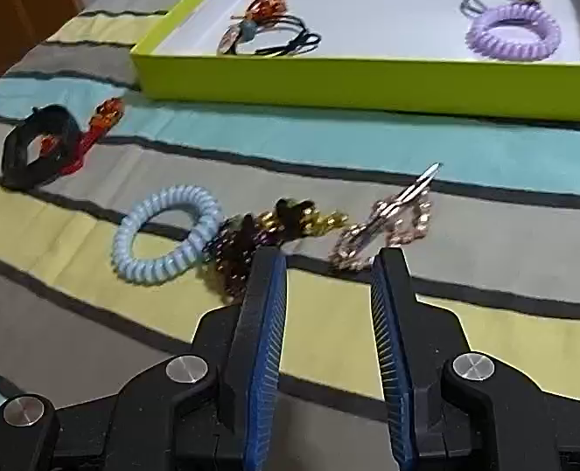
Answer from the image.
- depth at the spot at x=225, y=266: 21.2 cm
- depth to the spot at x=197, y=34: 35.8 cm
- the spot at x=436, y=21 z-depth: 31.2 cm
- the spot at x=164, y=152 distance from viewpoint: 28.6 cm
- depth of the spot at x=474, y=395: 7.5 cm
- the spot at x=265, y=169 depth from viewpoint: 25.8 cm
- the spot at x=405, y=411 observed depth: 7.8 cm
